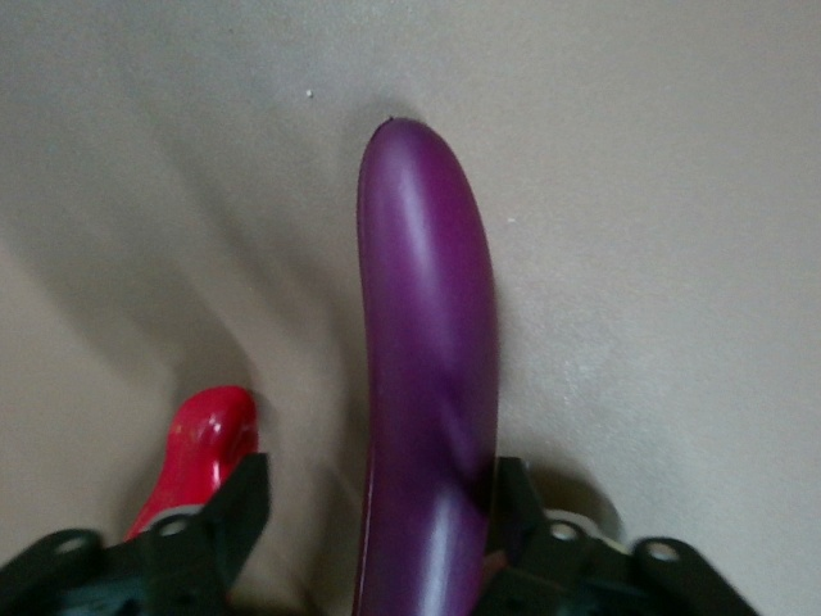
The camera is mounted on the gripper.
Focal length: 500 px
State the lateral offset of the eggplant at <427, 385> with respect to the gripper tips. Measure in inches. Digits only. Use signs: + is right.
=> +0.5
